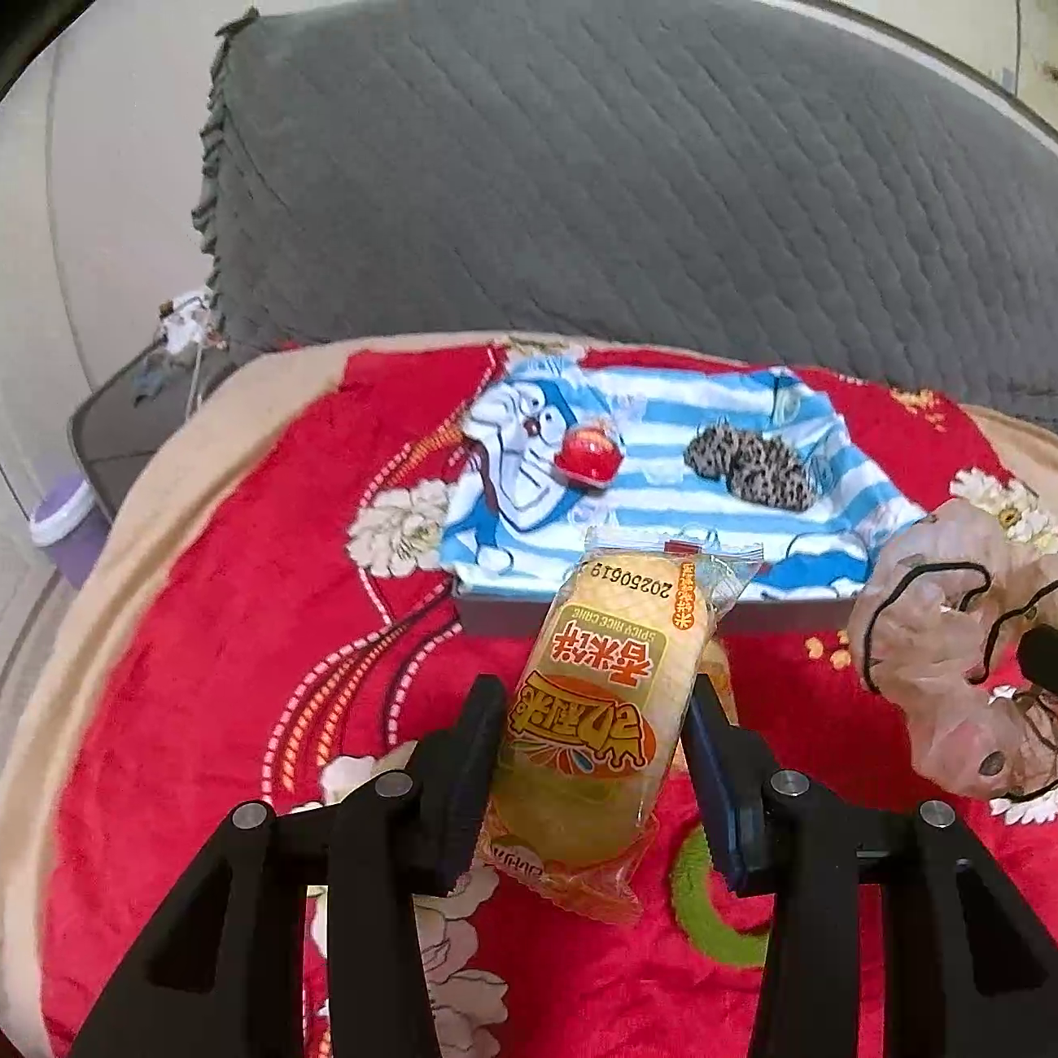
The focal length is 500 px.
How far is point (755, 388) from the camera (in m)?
0.445
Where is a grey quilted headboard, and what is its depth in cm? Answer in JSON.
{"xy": [728, 177], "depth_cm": 50.7}
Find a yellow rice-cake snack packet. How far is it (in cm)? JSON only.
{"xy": [597, 706], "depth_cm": 10.7}
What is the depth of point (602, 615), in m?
0.118
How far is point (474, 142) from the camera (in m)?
0.465
